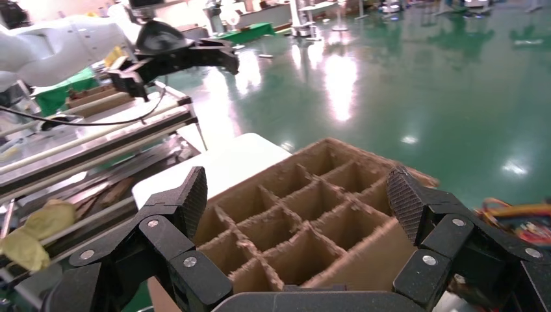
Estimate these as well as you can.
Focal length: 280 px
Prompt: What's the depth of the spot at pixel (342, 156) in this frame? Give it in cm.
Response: Roughly 60.5 cm.

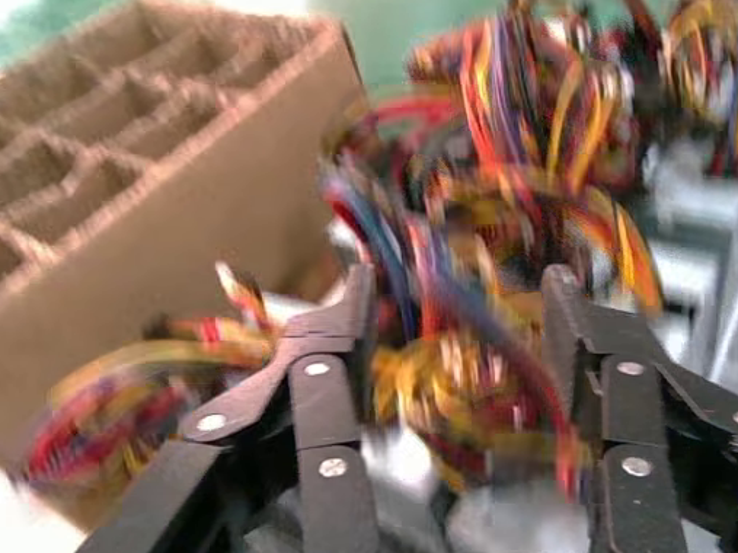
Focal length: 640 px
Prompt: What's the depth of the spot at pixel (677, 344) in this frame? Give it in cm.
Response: Roughly 30.0 cm.

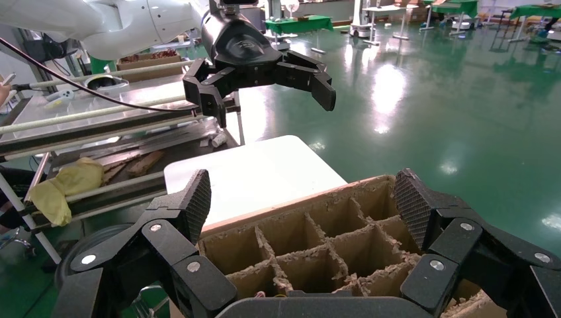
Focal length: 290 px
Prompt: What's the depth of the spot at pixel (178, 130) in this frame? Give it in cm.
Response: Roughly 202.9 cm.

